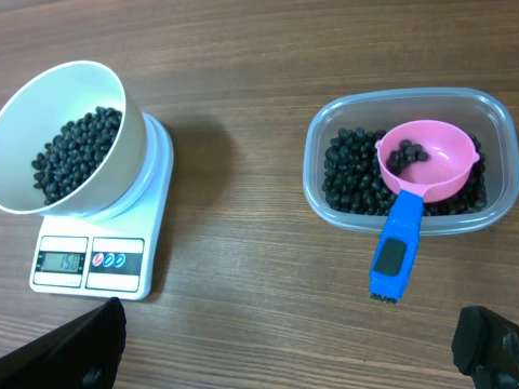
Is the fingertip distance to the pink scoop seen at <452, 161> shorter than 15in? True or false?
True
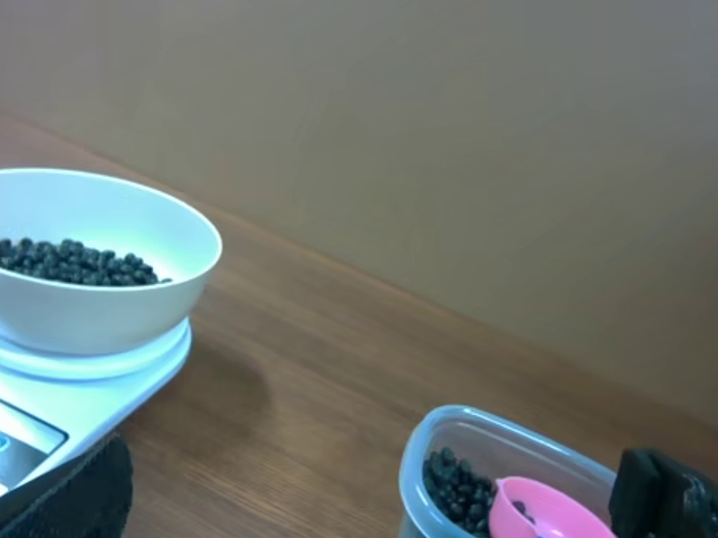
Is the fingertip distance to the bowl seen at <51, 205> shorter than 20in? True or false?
True
